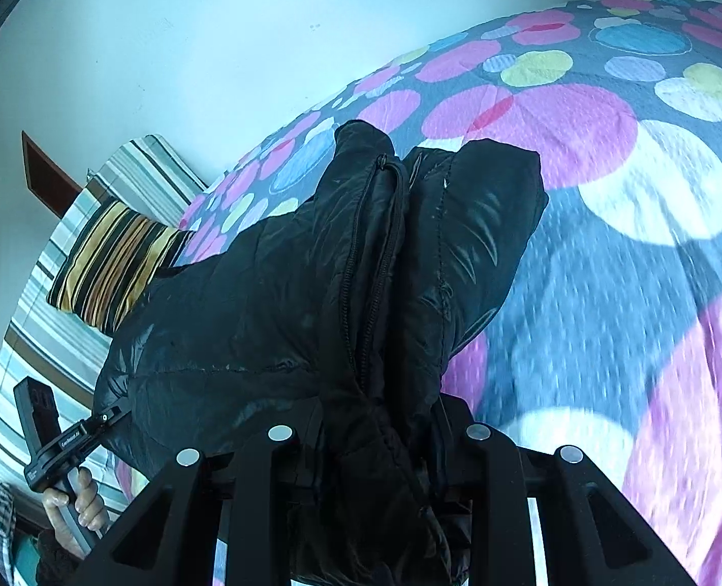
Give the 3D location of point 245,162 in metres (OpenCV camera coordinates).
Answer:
(-0.367, -0.410, 0.877)

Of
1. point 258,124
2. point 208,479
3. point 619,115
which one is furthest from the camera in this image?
point 258,124

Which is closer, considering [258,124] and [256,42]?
[256,42]

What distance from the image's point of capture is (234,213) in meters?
0.613

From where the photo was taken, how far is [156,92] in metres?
0.751

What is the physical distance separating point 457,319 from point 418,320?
0.062 ft

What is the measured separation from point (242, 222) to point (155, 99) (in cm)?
80.8

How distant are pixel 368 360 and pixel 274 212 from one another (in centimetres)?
40.0

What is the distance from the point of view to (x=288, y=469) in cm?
6.8

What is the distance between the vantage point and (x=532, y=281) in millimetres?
143

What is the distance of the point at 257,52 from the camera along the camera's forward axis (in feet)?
2.061

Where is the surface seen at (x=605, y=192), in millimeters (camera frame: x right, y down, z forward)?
(146, -62, 139)

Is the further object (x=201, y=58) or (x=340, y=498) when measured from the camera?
(x=201, y=58)

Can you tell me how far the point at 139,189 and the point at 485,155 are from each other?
1.190 metres

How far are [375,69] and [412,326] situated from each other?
774 mm

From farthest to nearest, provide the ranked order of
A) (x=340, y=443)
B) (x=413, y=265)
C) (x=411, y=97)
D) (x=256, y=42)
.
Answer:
1. (x=256, y=42)
2. (x=411, y=97)
3. (x=413, y=265)
4. (x=340, y=443)

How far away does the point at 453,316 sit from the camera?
111mm

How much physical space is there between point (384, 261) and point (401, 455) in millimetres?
65

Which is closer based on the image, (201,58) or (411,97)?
(411,97)

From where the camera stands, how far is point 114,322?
680 millimetres

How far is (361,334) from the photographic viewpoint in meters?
0.101

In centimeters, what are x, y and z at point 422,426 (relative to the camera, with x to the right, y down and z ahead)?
(1.8, 4.0, 8.7)

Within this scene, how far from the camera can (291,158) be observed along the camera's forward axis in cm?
55.9
